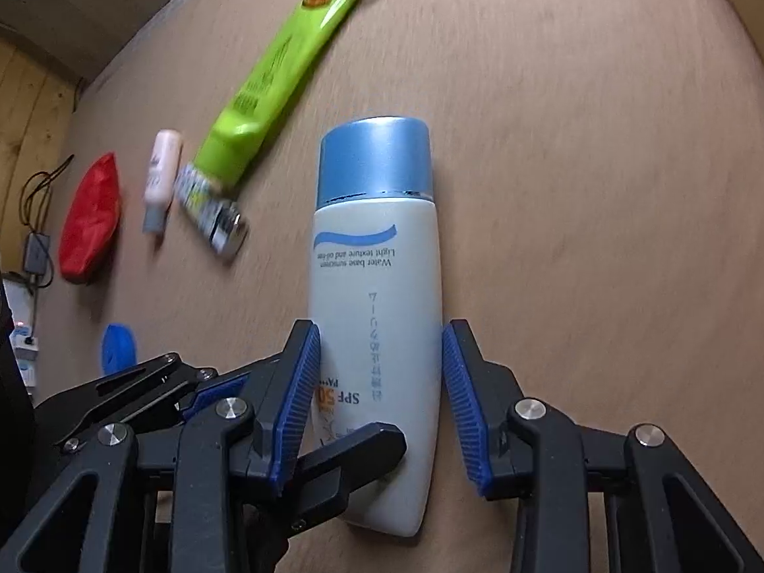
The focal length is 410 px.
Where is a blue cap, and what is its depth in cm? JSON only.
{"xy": [375, 157], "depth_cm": 12.6}
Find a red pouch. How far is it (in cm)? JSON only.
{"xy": [93, 217], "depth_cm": 26.5}
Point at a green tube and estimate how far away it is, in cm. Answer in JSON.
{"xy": [243, 124], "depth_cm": 19.3}
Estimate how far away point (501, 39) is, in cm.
14.4
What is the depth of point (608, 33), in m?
0.119
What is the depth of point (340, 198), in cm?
12.7
